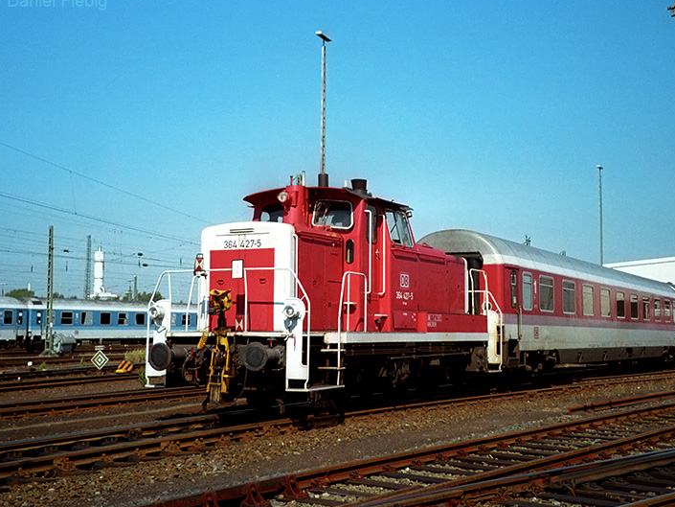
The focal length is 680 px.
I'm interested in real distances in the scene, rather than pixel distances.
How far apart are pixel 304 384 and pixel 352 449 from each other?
1.09 metres

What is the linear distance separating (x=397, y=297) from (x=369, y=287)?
67cm

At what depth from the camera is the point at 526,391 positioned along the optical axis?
16051 mm

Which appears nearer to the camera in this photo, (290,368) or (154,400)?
(290,368)

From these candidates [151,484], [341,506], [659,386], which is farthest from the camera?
[659,386]

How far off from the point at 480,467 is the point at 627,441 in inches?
97.3

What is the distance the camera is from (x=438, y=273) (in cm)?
1330

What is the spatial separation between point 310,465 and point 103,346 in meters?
36.0

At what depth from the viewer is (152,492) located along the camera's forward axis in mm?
6920

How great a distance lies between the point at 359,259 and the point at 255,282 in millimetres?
1863

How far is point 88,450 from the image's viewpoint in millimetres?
8130

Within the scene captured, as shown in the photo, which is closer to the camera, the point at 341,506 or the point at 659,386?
the point at 341,506

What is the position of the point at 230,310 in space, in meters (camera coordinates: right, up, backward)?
(-1.63, -0.86, -10.38)

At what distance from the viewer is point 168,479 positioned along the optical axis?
746cm

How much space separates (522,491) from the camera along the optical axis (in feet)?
21.3

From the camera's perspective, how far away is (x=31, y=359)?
30898mm

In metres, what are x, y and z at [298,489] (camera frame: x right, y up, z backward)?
(-0.37, -2.24, -6.49)

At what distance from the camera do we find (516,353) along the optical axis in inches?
606

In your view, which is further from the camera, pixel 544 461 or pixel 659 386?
pixel 659 386

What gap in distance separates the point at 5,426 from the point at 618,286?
58.6 feet

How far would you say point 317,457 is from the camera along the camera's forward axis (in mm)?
8579

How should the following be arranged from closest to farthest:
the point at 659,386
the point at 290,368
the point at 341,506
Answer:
the point at 341,506 → the point at 290,368 → the point at 659,386

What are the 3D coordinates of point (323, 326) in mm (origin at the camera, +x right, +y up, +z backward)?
(-227, -1154, -10822)
